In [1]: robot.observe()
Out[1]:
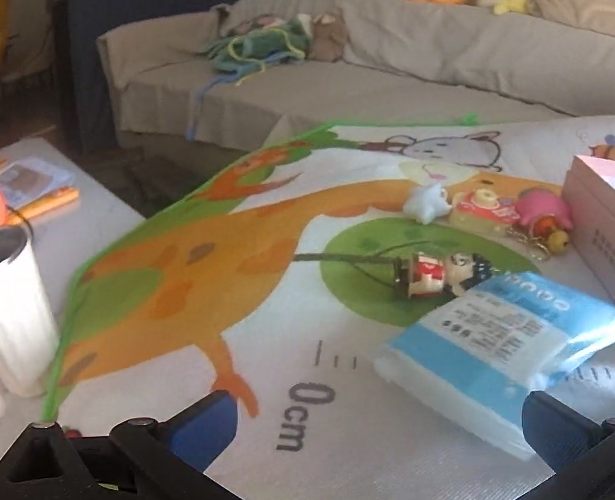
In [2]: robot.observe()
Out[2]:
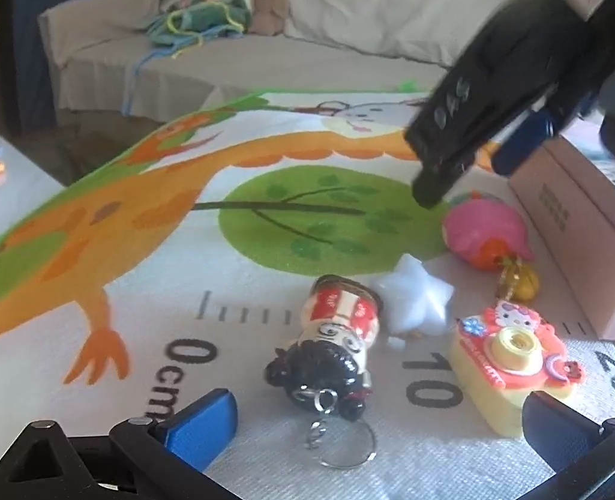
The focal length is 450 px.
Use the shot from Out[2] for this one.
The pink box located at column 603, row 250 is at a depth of 20 cm.
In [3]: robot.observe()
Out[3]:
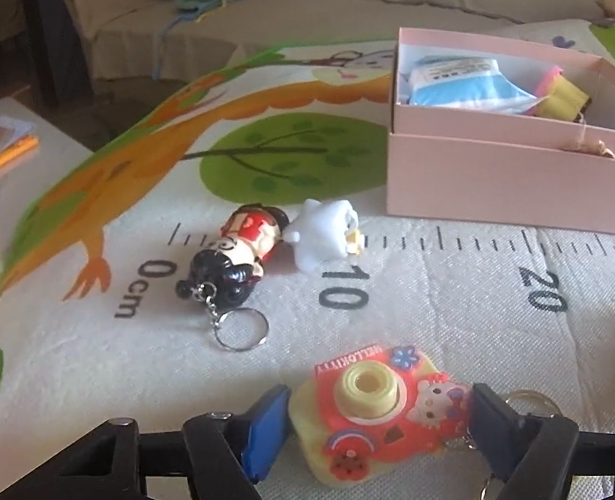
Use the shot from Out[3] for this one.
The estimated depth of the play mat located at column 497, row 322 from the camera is 19 cm.
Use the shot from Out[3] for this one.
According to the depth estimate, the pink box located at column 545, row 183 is 22 cm from the camera.
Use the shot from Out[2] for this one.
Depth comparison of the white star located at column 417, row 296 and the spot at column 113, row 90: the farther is the spot at column 113, row 90.
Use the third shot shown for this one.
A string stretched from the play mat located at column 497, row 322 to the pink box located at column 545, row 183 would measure 9 cm.
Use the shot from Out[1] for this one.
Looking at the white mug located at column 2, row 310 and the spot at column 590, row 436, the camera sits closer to the spot at column 590, row 436.
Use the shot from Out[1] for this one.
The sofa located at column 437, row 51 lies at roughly 137 cm from the camera.
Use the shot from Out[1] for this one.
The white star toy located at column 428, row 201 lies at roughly 36 cm from the camera.
